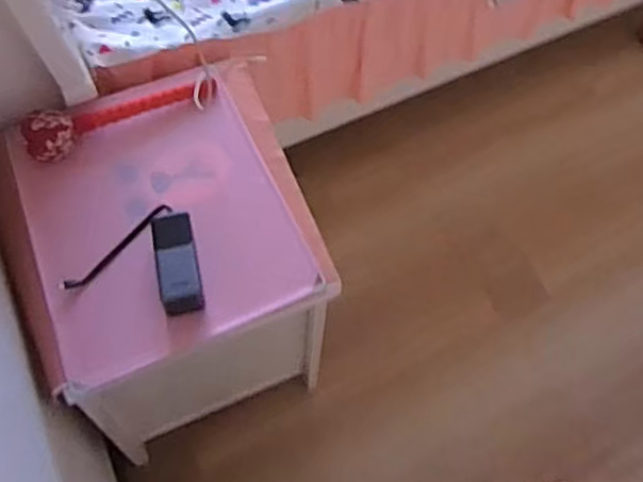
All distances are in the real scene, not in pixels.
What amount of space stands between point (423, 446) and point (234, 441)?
34.8cm

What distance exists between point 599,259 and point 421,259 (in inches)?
14.98

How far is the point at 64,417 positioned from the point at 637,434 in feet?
3.175

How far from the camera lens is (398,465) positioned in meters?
1.311

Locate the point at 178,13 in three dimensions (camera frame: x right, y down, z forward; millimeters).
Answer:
(-246, -391, 1097)

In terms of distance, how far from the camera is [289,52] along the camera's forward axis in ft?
3.887

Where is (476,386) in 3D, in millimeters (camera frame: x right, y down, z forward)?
(286, 259, 1301)

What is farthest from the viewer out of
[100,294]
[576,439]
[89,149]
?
[576,439]

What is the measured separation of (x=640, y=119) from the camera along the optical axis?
1.655m

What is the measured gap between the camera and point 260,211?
3.172ft

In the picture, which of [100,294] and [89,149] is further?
[89,149]

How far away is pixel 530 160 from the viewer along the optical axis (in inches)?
62.62

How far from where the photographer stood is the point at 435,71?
1432mm

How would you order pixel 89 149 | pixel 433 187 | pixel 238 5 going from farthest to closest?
pixel 433 187, pixel 238 5, pixel 89 149

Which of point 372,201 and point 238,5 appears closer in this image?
point 238,5

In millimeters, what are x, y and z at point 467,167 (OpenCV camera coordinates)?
(343, -178, 1566)

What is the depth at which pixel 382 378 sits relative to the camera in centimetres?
134.2

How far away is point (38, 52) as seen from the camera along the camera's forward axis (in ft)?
2.906

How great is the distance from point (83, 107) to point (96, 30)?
0.158 metres

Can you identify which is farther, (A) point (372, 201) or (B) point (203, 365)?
(A) point (372, 201)

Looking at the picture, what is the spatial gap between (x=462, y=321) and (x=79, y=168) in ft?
2.688

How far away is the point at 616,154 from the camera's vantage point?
1607 millimetres

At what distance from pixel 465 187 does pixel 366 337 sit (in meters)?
0.428
